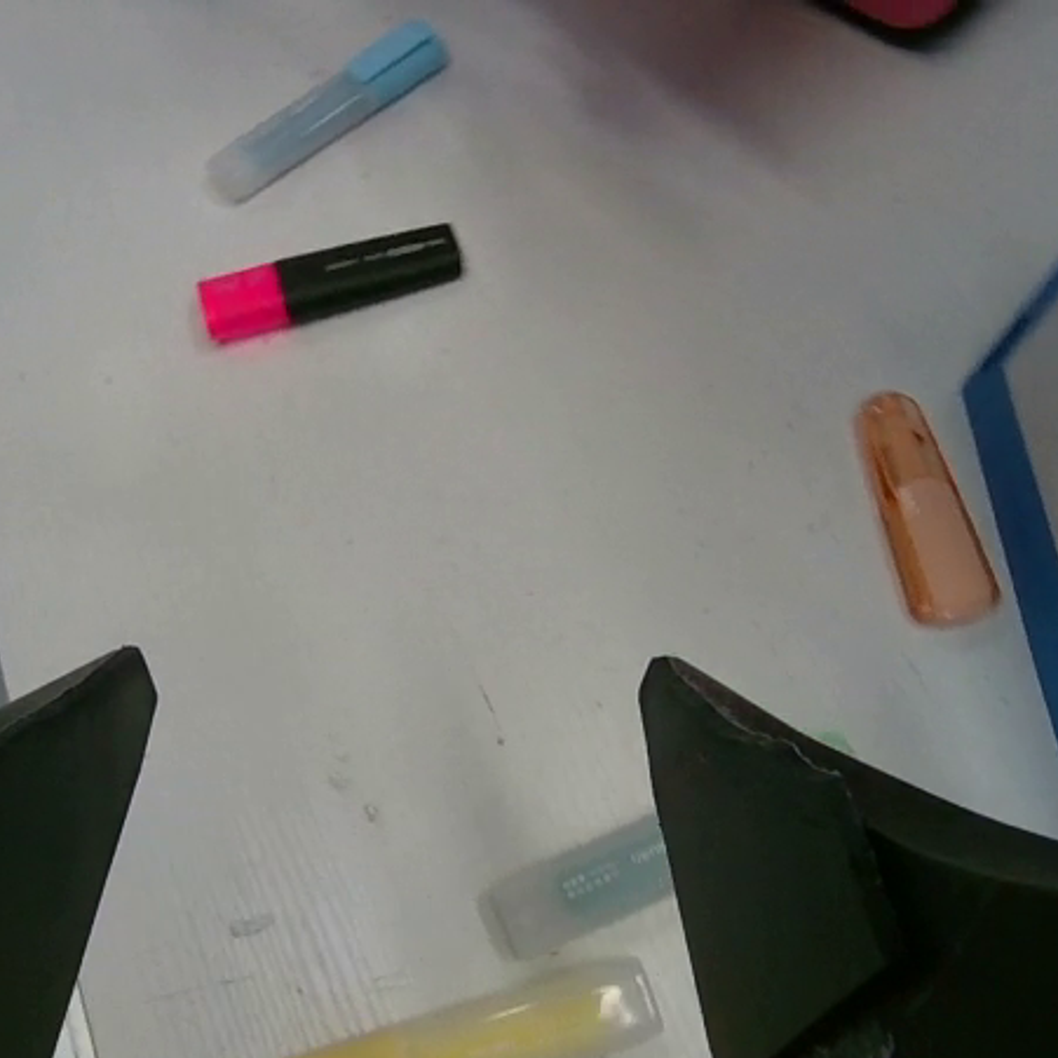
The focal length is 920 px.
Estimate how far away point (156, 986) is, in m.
0.288
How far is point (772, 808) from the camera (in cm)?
9.7
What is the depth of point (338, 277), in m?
0.359
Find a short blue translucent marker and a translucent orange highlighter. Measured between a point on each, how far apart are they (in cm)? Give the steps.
Short blue translucent marker: pixel (409, 57), depth ≈ 39.7 cm
Translucent orange highlighter: pixel (951, 587), depth ≈ 29.5 cm
Gap in the image plane ≈ 29.0 cm
Depth gap = 39.7 − 29.5 = 10.2 cm
Straight-line distance = √(gap in the image plane² + depth gap²) = √(29.0² + 10.2²) = 30.7 cm
